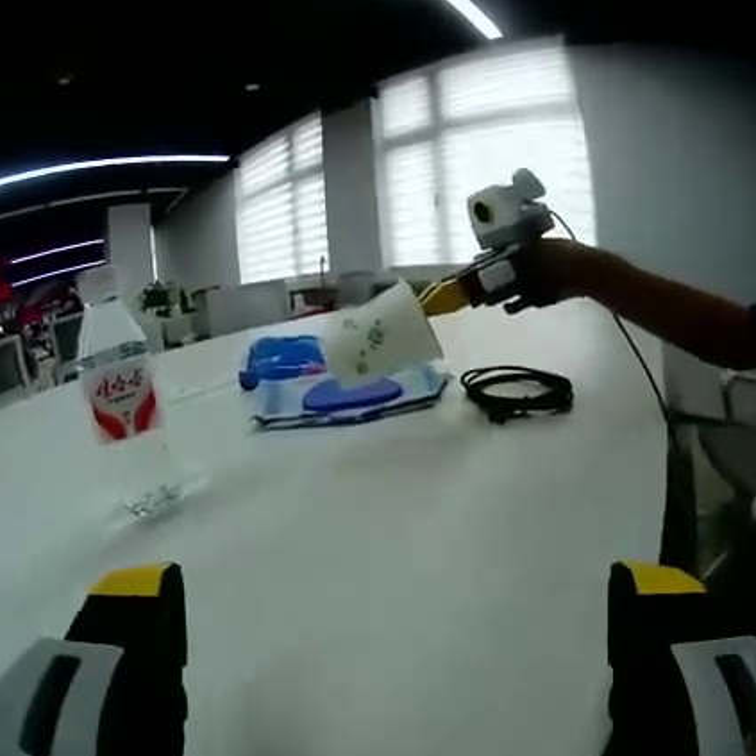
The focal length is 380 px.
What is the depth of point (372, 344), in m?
0.276
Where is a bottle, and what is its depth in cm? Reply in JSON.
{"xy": [117, 372], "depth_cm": 18.5}
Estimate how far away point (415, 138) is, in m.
2.499
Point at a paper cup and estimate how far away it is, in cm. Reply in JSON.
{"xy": [383, 336], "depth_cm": 27.4}
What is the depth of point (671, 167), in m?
1.476
